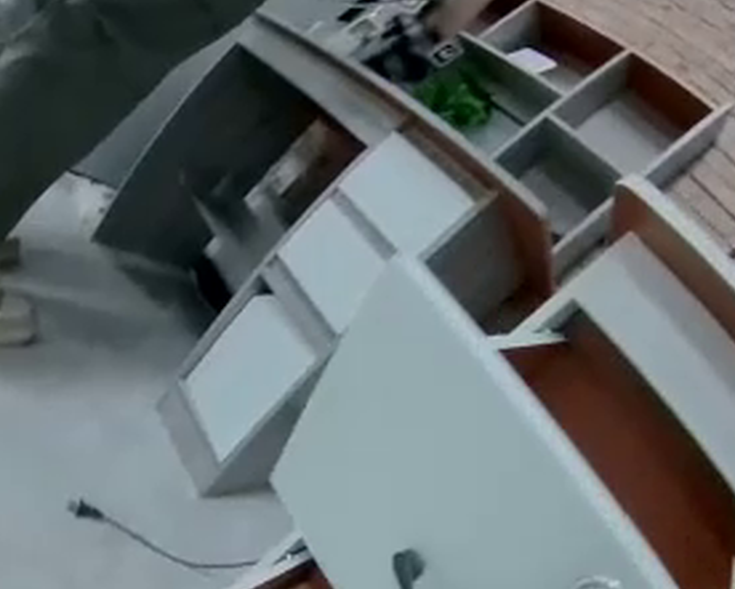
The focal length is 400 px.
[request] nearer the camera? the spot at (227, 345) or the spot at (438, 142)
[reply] The spot at (438, 142).
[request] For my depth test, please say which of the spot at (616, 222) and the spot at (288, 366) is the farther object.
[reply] The spot at (288, 366).
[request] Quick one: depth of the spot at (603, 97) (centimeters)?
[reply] About 90.6 cm.
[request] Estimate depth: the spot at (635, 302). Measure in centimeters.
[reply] About 30.5 cm.
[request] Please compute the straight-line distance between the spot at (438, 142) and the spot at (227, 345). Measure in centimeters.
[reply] About 48.0 cm.
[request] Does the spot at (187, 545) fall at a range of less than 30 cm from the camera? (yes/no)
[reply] No.
